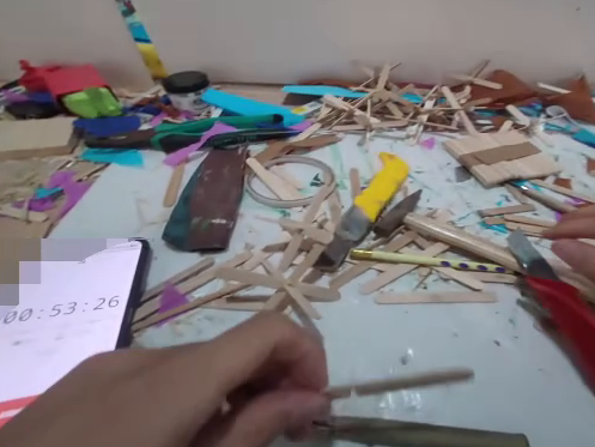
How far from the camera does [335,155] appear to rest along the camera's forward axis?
1.344 feet

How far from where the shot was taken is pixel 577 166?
378mm

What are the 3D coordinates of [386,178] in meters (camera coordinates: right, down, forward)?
(0.088, -0.058, 0.369)

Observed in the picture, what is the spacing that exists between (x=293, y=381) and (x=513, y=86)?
49.9 centimetres

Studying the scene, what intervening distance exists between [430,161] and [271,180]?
0.18m

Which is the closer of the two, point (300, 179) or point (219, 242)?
point (219, 242)

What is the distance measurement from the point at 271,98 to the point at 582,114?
1.440 feet

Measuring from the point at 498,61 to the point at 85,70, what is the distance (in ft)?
1.94

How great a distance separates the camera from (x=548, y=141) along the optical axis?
41.0 cm

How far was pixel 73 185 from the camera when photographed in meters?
0.40

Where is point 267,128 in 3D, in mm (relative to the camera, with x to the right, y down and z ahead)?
(-36, -146, 434)

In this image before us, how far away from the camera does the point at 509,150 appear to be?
0.38 metres

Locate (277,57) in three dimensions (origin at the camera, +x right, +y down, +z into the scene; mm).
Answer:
(-39, -345, 550)

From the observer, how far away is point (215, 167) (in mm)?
391

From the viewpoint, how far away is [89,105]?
1.444 feet

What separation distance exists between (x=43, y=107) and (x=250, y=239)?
1.234ft

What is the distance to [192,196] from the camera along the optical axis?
36.8cm

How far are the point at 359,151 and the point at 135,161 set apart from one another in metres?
0.23

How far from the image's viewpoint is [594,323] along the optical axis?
0.795 ft
